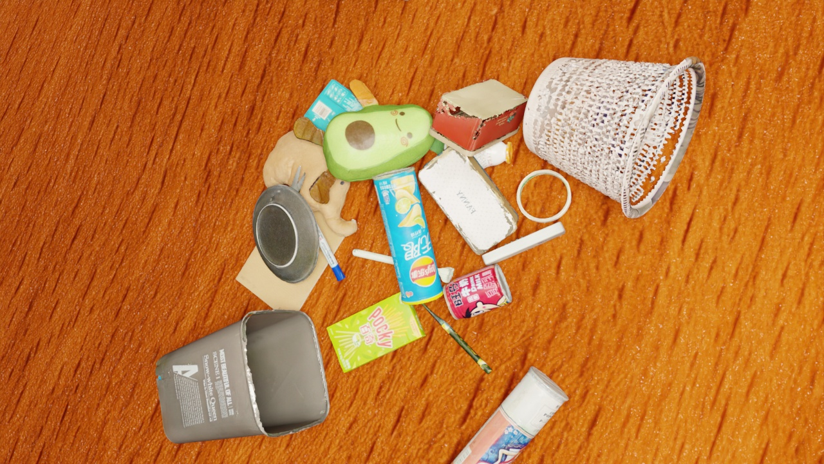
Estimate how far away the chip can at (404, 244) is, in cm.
94.3
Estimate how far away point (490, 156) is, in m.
0.945
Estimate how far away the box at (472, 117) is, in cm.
92.3
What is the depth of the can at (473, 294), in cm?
94.1
